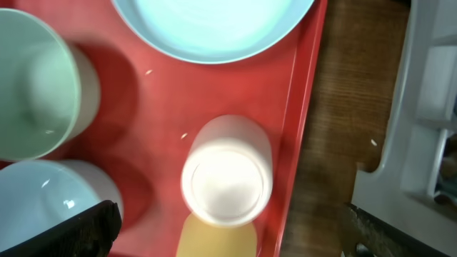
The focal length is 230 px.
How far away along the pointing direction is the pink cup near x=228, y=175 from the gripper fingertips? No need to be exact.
4 centimetres
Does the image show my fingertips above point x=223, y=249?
yes
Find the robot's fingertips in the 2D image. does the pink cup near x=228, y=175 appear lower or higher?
higher
